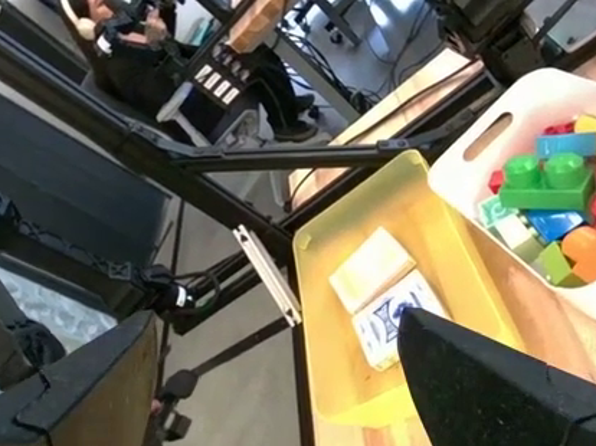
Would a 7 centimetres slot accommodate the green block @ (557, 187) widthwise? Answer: yes
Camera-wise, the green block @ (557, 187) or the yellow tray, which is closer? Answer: The green block is nearer.
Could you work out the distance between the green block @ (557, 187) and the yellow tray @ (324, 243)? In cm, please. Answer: Looks like 27.8 centimetres.
